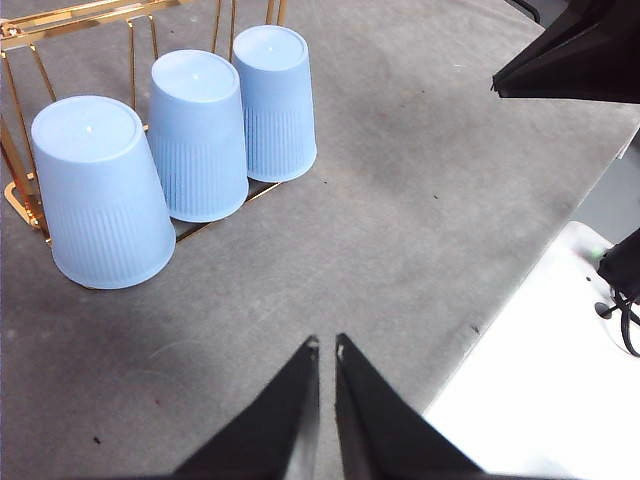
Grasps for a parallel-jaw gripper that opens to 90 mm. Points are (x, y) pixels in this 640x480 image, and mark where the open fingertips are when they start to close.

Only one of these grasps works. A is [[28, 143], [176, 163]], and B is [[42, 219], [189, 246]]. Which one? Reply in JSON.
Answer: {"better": "A", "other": "misses"}

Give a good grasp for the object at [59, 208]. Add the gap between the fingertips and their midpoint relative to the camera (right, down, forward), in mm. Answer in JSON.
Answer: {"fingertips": [[18, 188], [173, 171]], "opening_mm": 85, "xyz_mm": [-136, -37, 274]}

